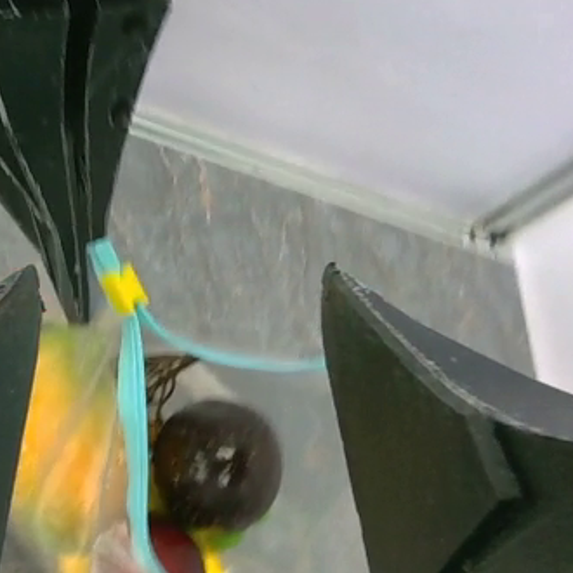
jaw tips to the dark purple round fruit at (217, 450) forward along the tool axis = 5.2 cm
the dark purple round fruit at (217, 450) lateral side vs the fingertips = right
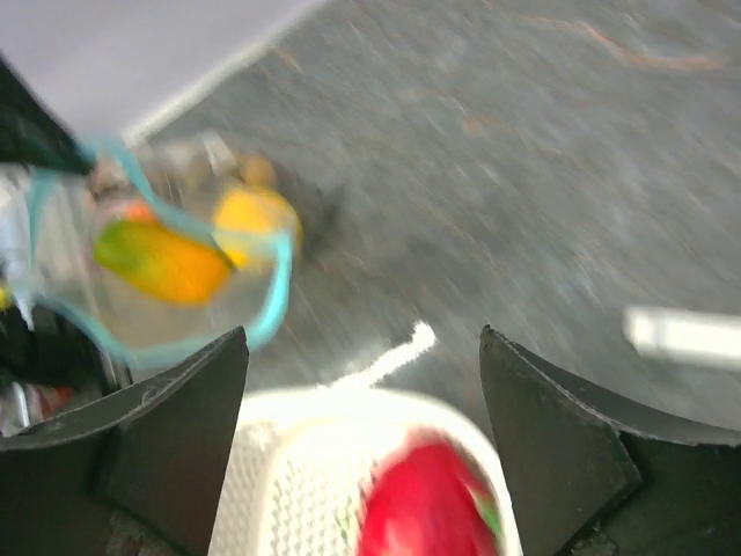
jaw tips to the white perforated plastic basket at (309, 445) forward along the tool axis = 6.5 cm
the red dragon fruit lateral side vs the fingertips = right
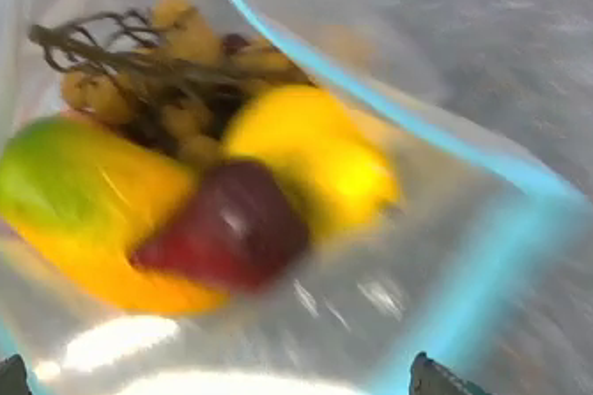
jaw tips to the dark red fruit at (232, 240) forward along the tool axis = 8.3 cm
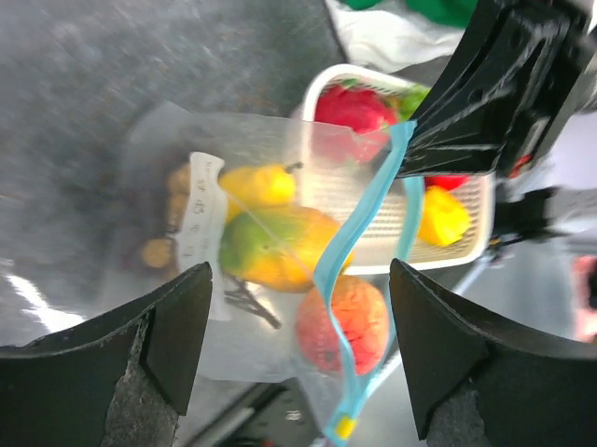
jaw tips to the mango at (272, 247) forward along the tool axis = 6.7 cm
